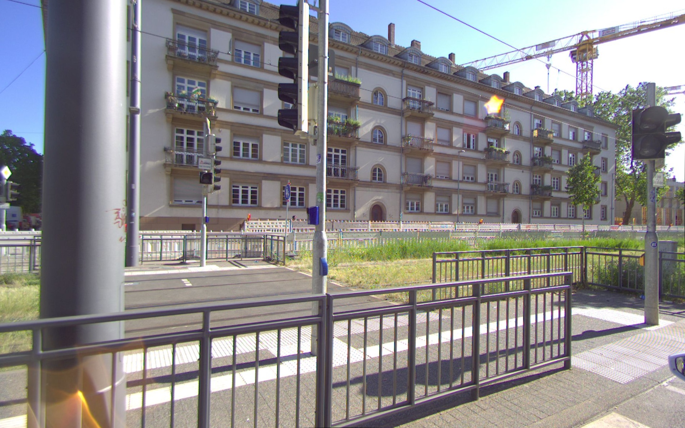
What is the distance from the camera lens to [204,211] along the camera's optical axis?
23147 mm

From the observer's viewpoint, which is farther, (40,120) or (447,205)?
(447,205)

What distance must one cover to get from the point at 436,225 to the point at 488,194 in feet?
61.4

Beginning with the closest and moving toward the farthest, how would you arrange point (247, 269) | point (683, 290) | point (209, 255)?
point (683, 290) < point (247, 269) < point (209, 255)

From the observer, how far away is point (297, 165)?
86.3 ft

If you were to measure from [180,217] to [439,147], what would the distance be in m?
23.4

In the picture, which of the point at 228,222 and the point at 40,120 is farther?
the point at 228,222

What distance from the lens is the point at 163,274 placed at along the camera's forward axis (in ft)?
30.4

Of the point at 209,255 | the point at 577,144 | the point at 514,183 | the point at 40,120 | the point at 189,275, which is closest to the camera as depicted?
the point at 40,120

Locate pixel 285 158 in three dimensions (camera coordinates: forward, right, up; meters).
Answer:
(26.49, -4.48, 4.24)

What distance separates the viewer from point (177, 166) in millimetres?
22000

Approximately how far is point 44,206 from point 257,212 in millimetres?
23749

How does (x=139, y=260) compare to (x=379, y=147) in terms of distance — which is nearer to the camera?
(x=139, y=260)

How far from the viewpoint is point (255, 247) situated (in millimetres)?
13516

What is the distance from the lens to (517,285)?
7862mm

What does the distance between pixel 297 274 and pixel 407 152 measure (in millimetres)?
24201

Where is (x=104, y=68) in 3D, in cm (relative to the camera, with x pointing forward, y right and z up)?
(178, -122, 72)

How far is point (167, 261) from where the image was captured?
1187 centimetres

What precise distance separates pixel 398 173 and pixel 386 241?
17.7 m

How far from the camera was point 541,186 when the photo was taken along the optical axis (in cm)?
4091

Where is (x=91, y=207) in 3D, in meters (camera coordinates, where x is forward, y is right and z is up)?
(1.71, -1.24, 0.04)

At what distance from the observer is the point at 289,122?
12.3 ft

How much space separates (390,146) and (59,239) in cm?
3010
